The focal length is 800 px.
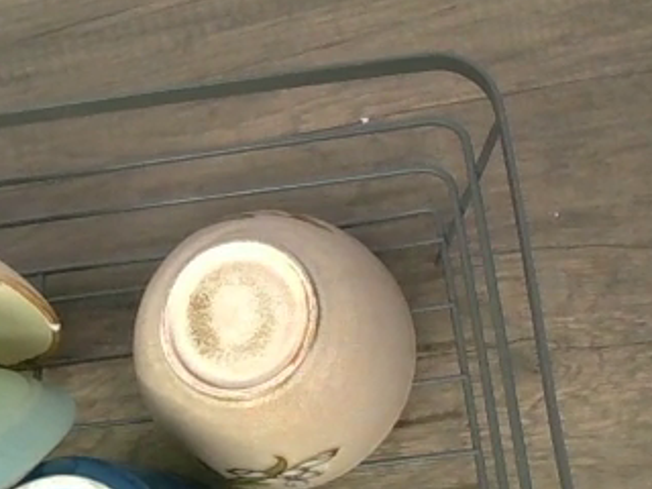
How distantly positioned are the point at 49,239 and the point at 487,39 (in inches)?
9.76

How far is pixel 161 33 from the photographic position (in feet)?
1.441

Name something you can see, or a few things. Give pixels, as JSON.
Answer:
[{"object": "dish rack", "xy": [504, 212]}]

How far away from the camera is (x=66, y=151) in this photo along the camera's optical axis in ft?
1.377

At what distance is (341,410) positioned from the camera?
0.949 ft

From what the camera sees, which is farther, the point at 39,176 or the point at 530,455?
the point at 39,176

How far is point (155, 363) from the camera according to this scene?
29.3 centimetres

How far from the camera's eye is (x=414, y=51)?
1.357 ft

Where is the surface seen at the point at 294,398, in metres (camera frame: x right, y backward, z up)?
(-0.011, -0.281, -0.054)

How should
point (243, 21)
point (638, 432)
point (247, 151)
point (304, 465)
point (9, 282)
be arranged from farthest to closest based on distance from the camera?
1. point (243, 21)
2. point (247, 151)
3. point (638, 432)
4. point (304, 465)
5. point (9, 282)

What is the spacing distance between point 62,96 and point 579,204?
278 millimetres

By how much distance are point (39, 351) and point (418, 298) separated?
0.563 ft

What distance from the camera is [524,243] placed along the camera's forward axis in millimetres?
253

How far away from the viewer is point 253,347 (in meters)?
0.284

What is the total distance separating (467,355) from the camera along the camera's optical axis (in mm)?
350

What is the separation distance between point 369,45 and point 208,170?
0.108 meters

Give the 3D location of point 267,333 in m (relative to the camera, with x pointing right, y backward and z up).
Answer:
(-0.021, -0.285, -0.031)

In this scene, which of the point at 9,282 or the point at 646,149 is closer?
the point at 9,282
